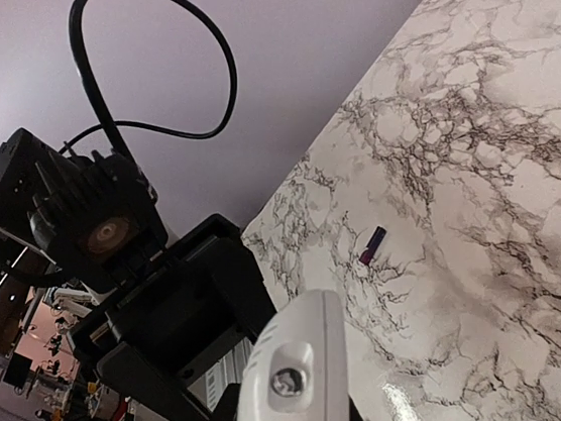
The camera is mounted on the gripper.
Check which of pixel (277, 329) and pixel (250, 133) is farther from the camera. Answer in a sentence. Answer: The farther one is pixel (250, 133).
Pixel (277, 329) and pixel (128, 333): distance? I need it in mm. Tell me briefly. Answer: 104 millimeters or so.
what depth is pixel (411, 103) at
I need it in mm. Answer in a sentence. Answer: I'd estimate 438 millimeters.
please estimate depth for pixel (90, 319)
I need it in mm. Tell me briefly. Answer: Around 141 millimeters.
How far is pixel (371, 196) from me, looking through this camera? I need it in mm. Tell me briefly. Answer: 416 millimeters, roughly.
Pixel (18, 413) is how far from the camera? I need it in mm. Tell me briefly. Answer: About 2342 millimeters from the camera.
